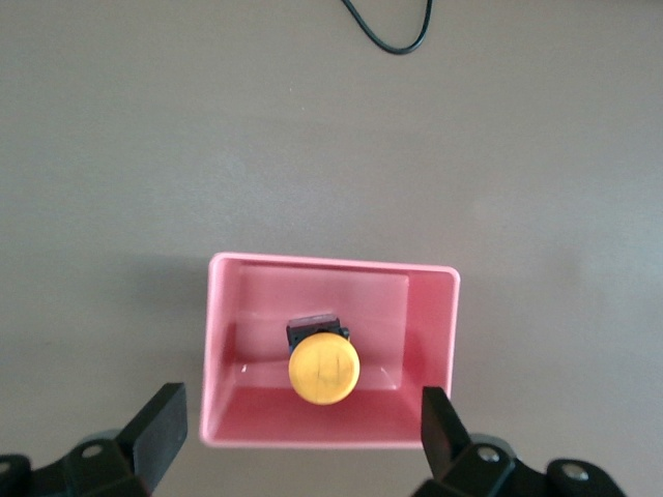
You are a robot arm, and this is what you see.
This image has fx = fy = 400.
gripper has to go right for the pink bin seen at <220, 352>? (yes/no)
no
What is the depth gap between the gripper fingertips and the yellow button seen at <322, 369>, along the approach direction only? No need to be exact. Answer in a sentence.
The remaining forward travel before the fingers are even with the yellow button seen at <322, 369> is 5 cm.
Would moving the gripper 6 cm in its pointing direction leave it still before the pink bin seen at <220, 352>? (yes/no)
yes
